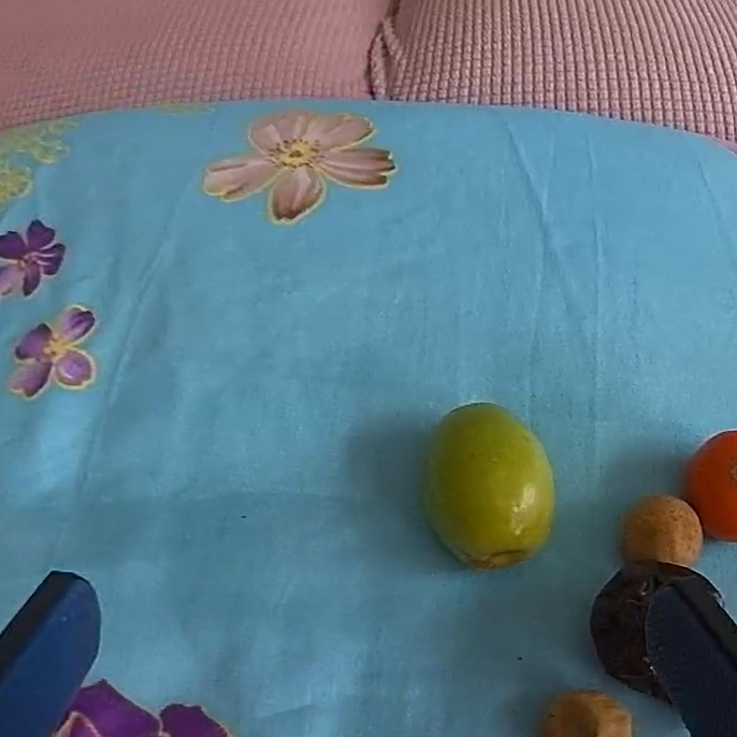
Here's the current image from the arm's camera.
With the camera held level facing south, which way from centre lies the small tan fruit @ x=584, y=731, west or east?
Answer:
west
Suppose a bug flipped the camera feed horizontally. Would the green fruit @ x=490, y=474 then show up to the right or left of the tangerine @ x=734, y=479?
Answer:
right
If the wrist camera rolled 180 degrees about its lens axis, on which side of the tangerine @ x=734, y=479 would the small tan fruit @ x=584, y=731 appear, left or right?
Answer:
right
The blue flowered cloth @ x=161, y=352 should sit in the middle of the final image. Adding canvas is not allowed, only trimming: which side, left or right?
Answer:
right
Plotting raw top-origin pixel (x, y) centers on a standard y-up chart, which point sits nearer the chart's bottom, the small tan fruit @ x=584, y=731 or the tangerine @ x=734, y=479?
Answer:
the tangerine
